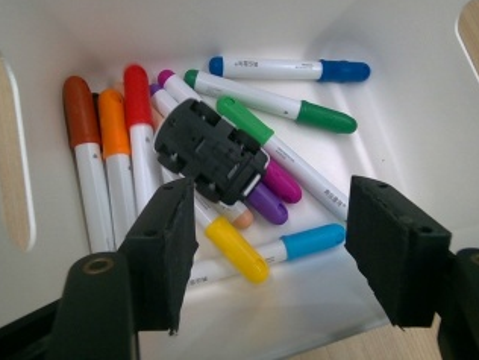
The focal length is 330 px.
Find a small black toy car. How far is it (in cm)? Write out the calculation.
Position in the image: (209, 151)
Endpoints: (166, 120), (253, 186)
Span in the image = √((253 − 166)² + (186 − 120)²) = 109 px
Physical span ≈ 6.7 cm
Depth = focal length × physical span / span in the image = 330 × 6.7 / 109 = 20.3 cm
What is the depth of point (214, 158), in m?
0.199
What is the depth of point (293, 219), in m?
0.242
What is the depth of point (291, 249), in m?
0.222
